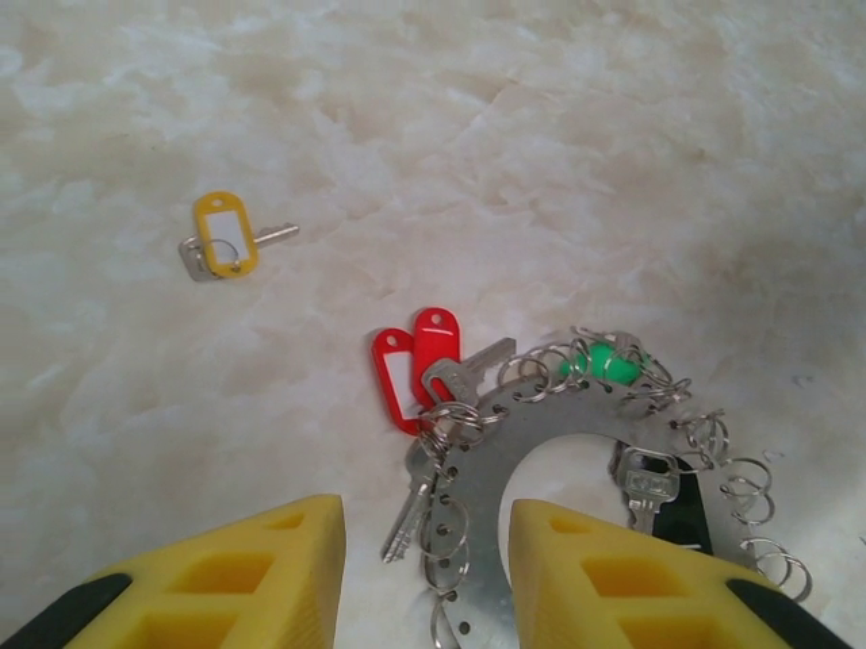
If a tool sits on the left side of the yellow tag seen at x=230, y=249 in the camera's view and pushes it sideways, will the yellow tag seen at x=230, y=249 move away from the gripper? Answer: No
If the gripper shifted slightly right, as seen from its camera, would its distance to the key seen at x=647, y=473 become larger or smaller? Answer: Smaller
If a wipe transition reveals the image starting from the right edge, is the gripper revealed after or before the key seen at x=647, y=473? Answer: After
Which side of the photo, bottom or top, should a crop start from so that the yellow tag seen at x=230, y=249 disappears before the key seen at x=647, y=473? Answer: Top
